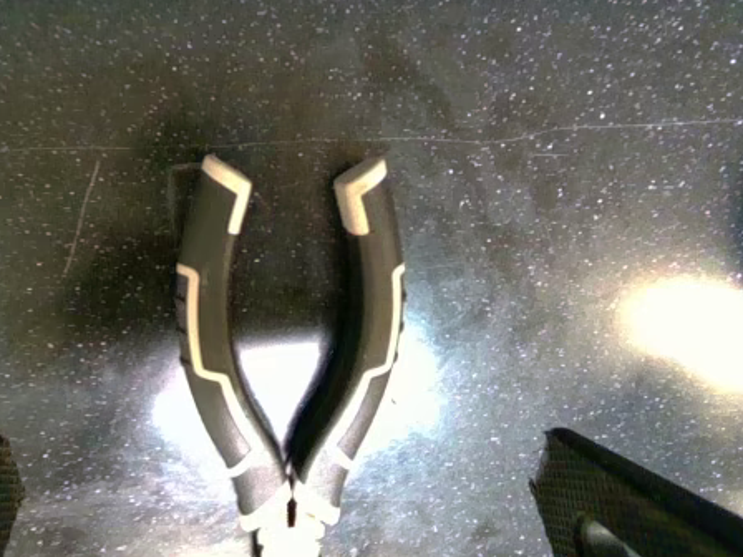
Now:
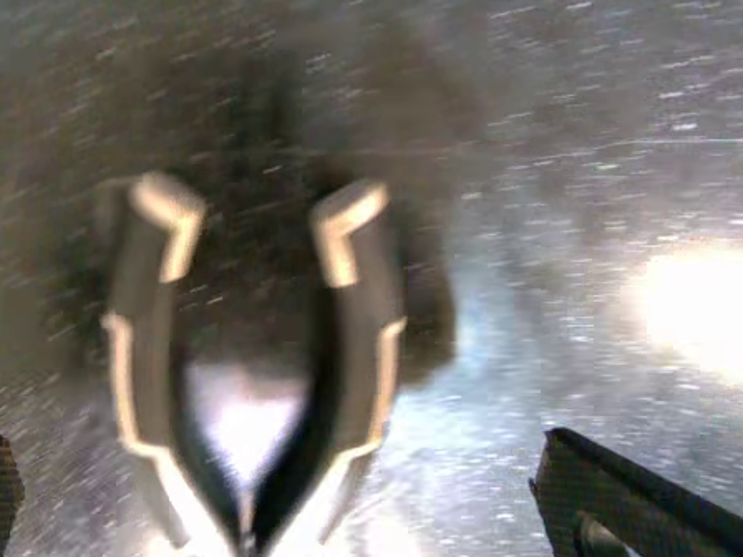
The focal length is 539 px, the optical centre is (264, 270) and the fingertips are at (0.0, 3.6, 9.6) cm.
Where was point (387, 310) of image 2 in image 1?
[394, 257]
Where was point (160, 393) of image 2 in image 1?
[221, 327]
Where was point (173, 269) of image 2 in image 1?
[234, 225]
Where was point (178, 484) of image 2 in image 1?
[236, 406]
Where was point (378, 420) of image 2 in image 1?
[392, 346]
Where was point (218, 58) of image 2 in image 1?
[257, 71]
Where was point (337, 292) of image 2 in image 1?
[357, 241]
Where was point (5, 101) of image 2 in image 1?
[97, 105]
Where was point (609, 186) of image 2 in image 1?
[550, 162]
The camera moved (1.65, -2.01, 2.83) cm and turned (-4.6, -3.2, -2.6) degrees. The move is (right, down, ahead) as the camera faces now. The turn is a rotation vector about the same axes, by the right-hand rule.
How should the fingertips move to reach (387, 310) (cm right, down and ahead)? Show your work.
Match in image 1: (394, 257)
Lens distortion: small
Without the rotation = (394, 257) rotated by (4.6, 3.2, 2.6) degrees = (428, 220)
Disparity in y = 220 − 310 = -90 px
Pixels from centre = 220 − 270 = -50 px
Depth = (focal length × move down − pixels from centre × move ahead) / disparity = (539 × (-2.01) − (-50) × 2.83) / (-90) = (-1083.39 − (-141.5)) / (-90) = -941.89 / (-90) = 10.5 cm
Right of the camera = (x − centre x) × depth / focal length = (387 − 264) × 10.5 / 539 = 2.4 cm
Down from the camera = (y − centre y) × depth / focal length = (310 − 270) × 10.5 / 539 = 0.8 cm
From the fingertips = (right, down, depth) − fingertips = (2.4, 0.8, 10.5) − (0.0, 3.6, 9.6) = (2.4, -2.8, 0.9) cm
If I closed now, would that point be between the fingertips? no
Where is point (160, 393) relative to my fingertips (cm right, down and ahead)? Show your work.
Match in image 1: (221, 327)
Lens distortion: small
Without the rotation = (221, 327) rotated by (4.6, 3.2, 2.6) degrees = (250, 282)
Disparity in y = 282 − 393 = -111 px
Pixels from centre = 282 − 270 = 12 px
Depth = (focal length × move down − pixels from centre × move ahead) / disparity = (539 × (-2.01) − 12 × 2.83) / (-111) = (-1083.39 − 33.96) / (-111) = -1117.35 / (-111) = 10.1 cm
Right of the camera = (x − centre x) × depth / focal length = (160 − 264) × 10.1 / 539 = -1.9 cm
Down from the camera = (y − centre y) × depth / focal length = (393 − 270) × 10.1 / 539 = 2.3 cm
From the fingertips = (right, down, depth) − fingertips = (-1.9, 2.3, 10.1) − (0.0, 3.6, 9.6) = (-1.9, -1.3, 0.5) cm
If I closed now, would that point be between the fingertips? maybe
